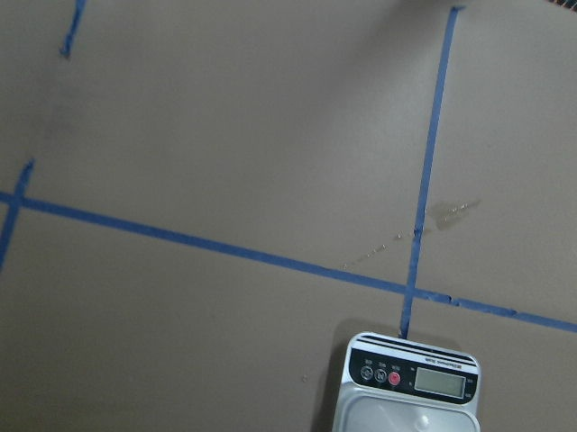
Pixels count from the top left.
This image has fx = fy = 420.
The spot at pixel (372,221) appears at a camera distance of 45.8cm.
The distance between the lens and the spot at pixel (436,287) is 46.3cm.
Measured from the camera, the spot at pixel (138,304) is 40.2cm away.
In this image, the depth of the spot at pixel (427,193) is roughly 47.5cm.
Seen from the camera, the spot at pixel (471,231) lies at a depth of 47.9cm.
